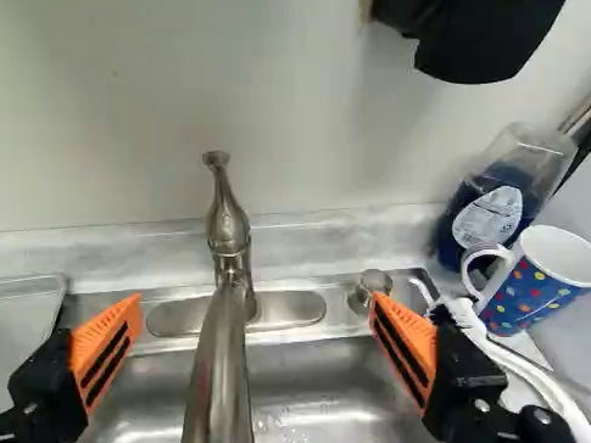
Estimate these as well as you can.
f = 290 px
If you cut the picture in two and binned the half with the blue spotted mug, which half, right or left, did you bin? right
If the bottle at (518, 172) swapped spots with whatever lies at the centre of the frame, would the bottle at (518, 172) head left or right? left
